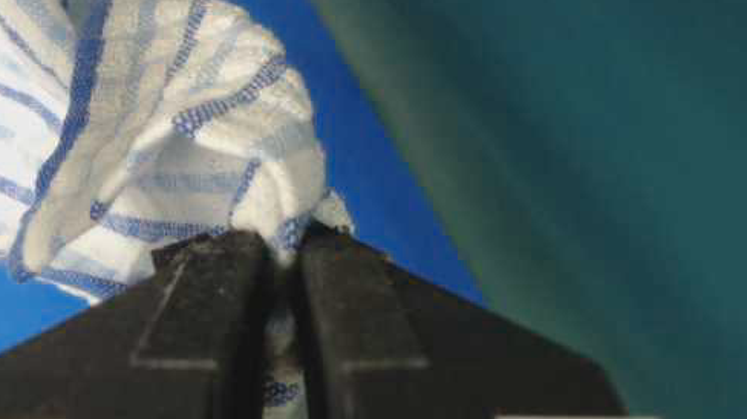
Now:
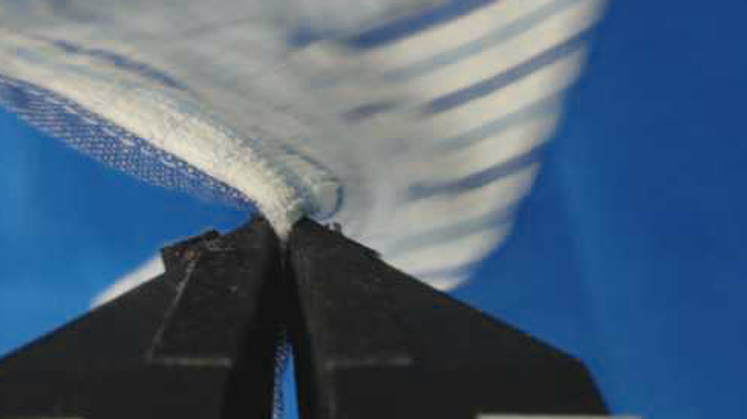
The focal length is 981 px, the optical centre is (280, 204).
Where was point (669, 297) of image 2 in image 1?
out of view
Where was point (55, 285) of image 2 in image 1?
out of view
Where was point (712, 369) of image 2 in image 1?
out of view
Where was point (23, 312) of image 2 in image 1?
out of view
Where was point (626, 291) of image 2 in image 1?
out of view
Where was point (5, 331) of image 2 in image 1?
out of view
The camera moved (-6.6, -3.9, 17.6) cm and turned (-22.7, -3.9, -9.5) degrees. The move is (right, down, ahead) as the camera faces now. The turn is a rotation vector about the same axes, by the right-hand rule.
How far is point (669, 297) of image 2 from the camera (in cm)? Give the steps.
Same point in image 1: out of view, so can't triangulate
Estimated depth ≈ 33.9 cm
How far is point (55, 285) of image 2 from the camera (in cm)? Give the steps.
Same point in image 1: out of view, so can't triangulate
Estimated depth ≈ 32.4 cm
